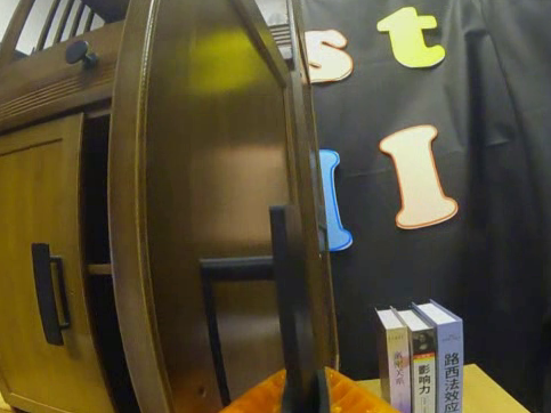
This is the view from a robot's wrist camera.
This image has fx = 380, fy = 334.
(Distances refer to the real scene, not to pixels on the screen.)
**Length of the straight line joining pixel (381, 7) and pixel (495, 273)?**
Roughly 41.2 inches.

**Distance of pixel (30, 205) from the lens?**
Looks like 16.8 inches.

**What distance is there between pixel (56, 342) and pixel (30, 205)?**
That's roughly 8.4 inches.

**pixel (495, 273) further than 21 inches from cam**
yes

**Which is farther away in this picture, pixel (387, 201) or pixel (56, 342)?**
Pixel (387, 201) sits farther back.

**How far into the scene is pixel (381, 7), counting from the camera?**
It's roughly 41.8 inches from the lens.

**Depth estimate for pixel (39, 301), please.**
It's roughly 14.5 inches from the lens.

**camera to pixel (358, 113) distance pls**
38.9 inches.

